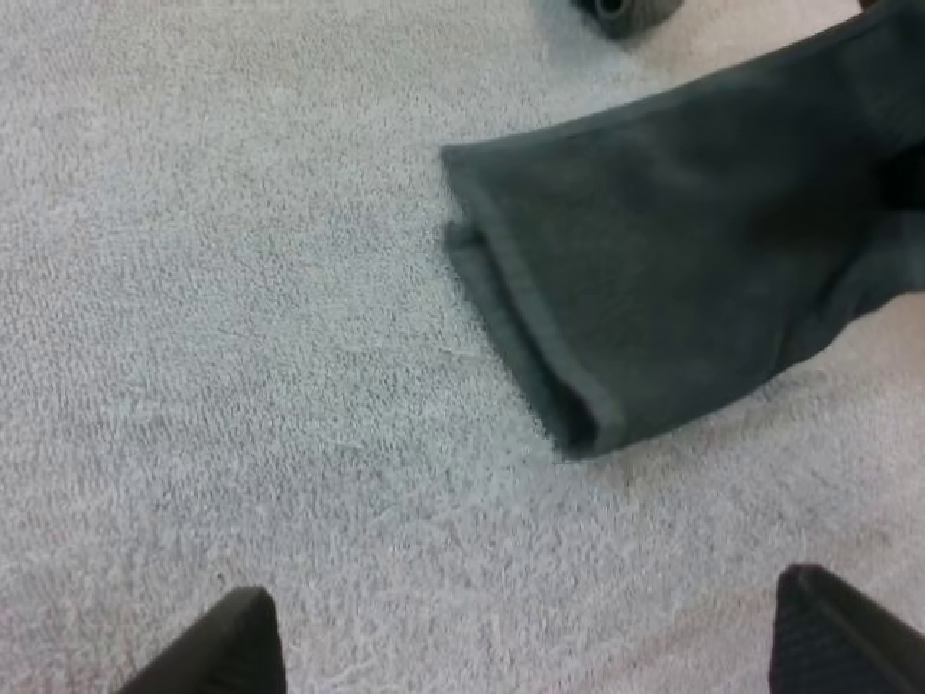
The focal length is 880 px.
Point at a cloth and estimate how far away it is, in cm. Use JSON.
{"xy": [656, 252], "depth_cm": 41.9}
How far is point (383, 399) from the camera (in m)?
0.324
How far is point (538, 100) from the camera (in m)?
0.419
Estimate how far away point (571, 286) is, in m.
0.387
